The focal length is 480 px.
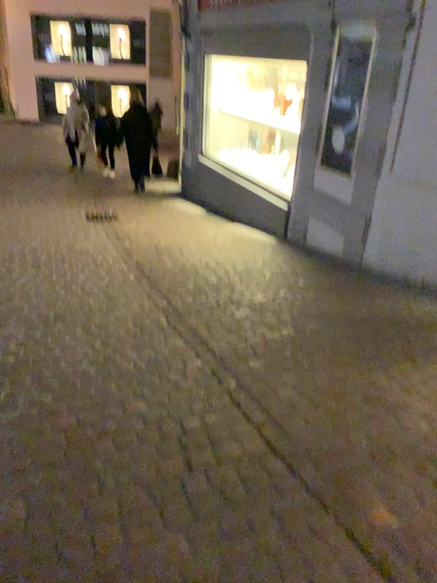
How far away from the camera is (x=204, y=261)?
3.86 meters

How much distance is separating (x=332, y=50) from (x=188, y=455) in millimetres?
3520

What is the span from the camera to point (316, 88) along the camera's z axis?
4277mm

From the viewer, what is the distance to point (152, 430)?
1999 mm

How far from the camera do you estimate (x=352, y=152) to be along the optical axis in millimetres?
3896

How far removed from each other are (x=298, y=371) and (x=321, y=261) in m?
1.58

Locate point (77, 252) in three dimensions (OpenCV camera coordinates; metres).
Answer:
(-1.18, -0.27, 4.05)

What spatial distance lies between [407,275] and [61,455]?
105 inches

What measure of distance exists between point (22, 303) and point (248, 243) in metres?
1.97

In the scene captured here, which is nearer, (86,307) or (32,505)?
(32,505)

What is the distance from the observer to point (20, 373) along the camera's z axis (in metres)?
2.38

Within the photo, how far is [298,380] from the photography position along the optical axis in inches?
96.0

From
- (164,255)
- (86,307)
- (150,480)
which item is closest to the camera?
(150,480)

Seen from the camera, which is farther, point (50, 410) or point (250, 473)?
point (50, 410)

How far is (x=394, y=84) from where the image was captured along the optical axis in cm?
343

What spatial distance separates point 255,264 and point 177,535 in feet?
8.15

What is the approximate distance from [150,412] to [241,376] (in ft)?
1.81

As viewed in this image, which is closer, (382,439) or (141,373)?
(382,439)

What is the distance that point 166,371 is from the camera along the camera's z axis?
98.3 inches

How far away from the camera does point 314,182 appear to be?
4523 mm

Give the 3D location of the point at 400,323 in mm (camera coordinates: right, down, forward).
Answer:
(1166, 244, 3072)

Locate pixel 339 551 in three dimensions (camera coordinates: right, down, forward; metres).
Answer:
(0.38, 0.82, 1.49)

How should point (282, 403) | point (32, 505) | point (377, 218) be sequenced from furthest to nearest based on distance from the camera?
1. point (377, 218)
2. point (282, 403)
3. point (32, 505)
